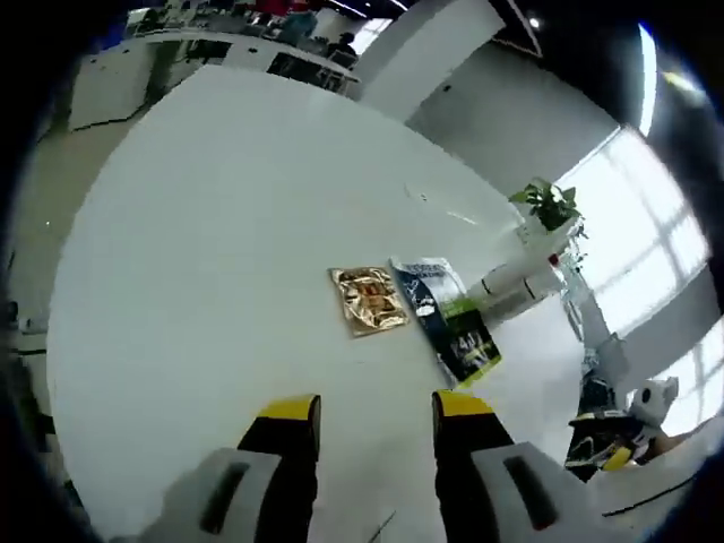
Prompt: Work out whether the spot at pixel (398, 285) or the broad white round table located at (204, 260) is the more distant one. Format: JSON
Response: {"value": "spot at pixel (398, 285)"}

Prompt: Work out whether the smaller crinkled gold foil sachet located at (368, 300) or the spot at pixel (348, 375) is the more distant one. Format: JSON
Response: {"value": "smaller crinkled gold foil sachet located at (368, 300)"}

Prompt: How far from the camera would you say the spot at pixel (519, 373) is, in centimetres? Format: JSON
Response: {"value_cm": 29.5}

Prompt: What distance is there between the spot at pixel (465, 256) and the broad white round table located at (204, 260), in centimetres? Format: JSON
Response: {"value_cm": 37.3}

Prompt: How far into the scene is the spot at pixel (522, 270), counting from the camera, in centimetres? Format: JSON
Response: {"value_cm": 23.9}

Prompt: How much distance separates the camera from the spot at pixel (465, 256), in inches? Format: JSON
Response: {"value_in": 15.2}

